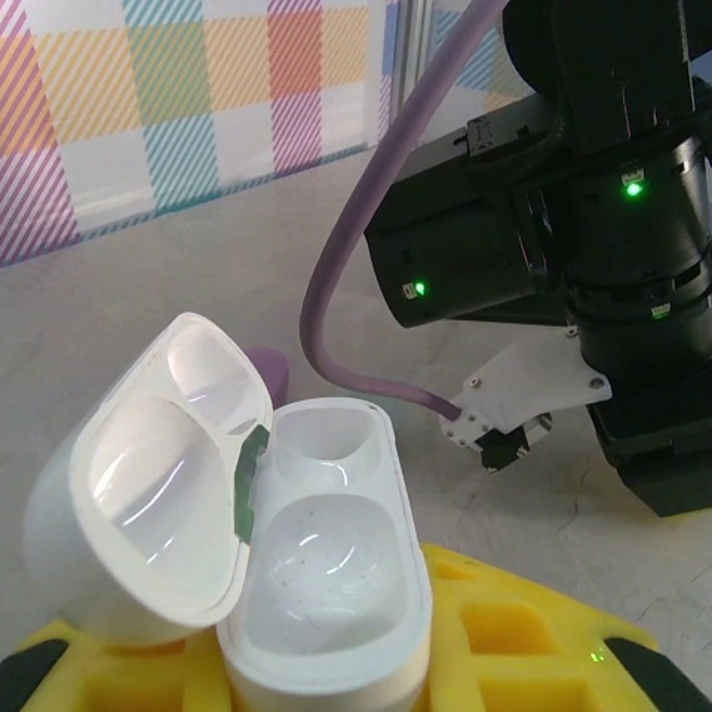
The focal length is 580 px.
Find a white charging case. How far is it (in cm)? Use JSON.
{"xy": [192, 511], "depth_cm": 6.1}
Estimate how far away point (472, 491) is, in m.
0.313
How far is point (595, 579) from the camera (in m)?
0.272
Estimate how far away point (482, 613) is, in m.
0.068
